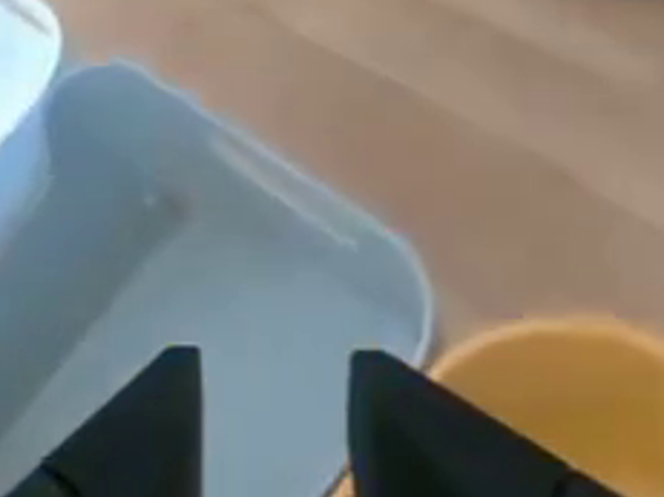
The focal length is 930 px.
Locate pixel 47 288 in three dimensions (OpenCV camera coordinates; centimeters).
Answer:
(-9.6, 1.3, 30.3)

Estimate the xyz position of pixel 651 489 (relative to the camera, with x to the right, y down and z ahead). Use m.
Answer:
(0.076, 0.058, 0.239)

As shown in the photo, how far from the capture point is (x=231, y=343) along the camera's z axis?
0.296 m

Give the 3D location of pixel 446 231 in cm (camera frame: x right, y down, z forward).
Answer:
(3.4, -0.5, 29.2)

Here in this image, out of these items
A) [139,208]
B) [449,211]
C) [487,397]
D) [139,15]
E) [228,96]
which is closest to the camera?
[487,397]

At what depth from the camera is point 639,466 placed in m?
0.236

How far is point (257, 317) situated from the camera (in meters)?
0.296

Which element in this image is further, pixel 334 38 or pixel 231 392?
pixel 334 38

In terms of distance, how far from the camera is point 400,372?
10.0cm

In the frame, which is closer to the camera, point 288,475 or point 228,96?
point 288,475

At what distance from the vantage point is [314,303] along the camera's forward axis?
0.290 meters

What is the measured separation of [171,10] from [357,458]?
29.7 centimetres

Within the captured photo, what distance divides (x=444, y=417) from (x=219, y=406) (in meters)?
0.209

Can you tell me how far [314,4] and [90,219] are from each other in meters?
0.116

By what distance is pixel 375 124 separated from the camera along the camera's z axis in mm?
315

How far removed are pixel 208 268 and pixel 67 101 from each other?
0.074 metres

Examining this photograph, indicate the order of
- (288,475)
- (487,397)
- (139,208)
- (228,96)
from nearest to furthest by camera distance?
(487,397), (288,475), (139,208), (228,96)

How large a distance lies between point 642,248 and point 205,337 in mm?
132

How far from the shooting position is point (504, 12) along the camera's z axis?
0.315m

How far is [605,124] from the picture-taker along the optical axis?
289 mm

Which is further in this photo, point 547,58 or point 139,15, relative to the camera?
point 139,15

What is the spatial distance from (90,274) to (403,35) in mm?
135

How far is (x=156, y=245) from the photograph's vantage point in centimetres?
31.9
